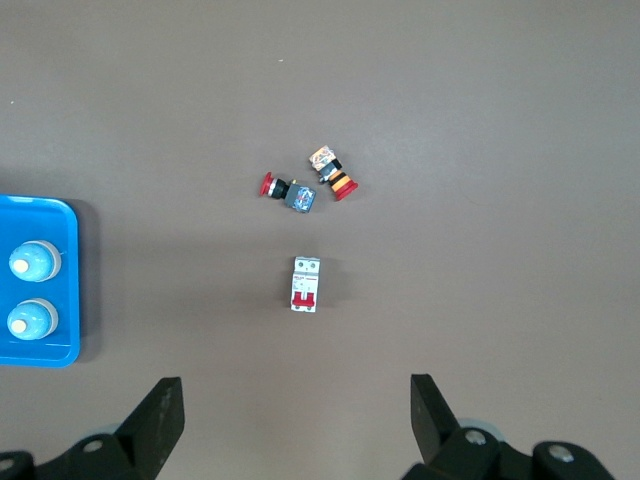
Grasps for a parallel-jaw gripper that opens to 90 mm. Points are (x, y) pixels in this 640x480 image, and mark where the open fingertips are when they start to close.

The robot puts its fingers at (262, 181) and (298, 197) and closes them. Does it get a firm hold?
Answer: No

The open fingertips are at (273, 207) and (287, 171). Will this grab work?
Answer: Yes

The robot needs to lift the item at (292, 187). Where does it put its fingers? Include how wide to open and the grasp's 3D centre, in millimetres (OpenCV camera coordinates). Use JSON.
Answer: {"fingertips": [[282, 208], [297, 174]], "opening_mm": 56, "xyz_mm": [-49, -75, 580]}

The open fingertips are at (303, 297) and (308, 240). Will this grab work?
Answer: No

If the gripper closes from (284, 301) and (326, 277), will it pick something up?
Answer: Yes

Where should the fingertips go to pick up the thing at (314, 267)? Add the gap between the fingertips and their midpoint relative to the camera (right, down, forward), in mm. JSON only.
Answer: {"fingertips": [[286, 281], [324, 284]], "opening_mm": 56, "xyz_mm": [-24, 61, 568]}

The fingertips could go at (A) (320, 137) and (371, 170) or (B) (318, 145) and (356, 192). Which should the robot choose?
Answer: B

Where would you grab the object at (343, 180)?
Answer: [[317, 185], [346, 162]]

